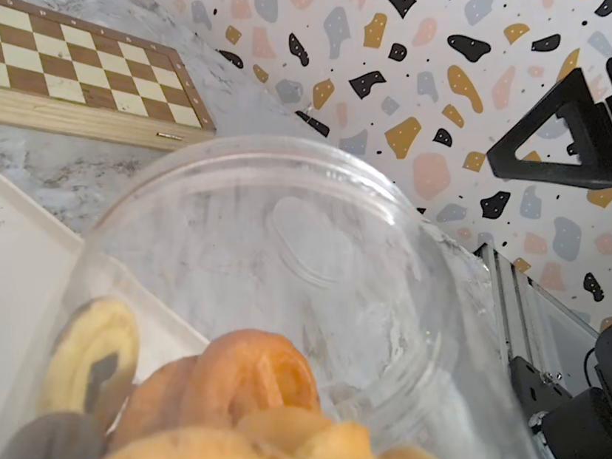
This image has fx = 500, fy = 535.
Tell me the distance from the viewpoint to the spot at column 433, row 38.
Close to 0.615 m.
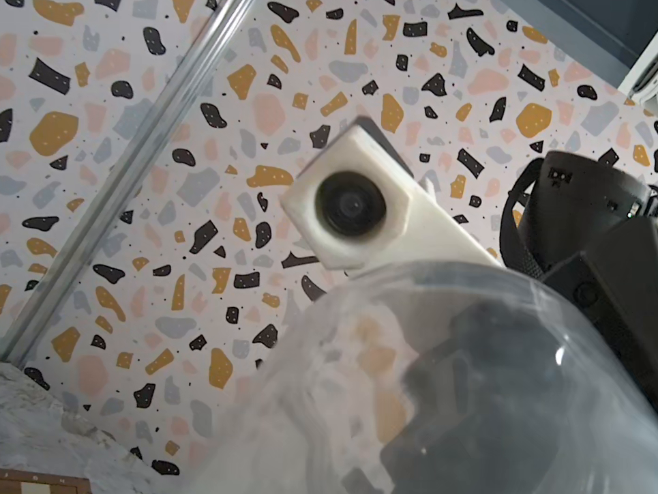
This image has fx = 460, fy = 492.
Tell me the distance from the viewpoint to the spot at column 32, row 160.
Close to 0.742 m.
